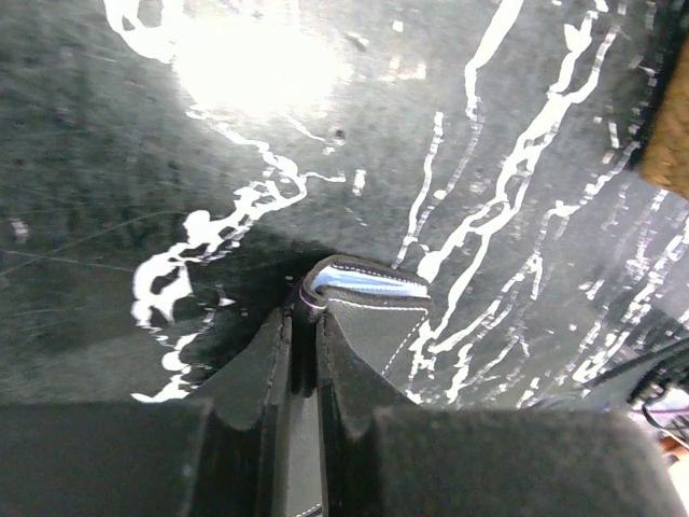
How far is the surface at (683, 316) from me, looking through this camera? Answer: 44.9 centimeters
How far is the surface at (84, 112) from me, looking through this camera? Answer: 9.3 centimeters
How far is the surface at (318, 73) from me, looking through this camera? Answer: 11.6 centimeters
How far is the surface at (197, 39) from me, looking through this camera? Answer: 9.6 centimeters
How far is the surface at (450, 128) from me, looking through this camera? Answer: 15.0 centimeters
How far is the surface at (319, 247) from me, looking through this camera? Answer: 15.3 centimeters
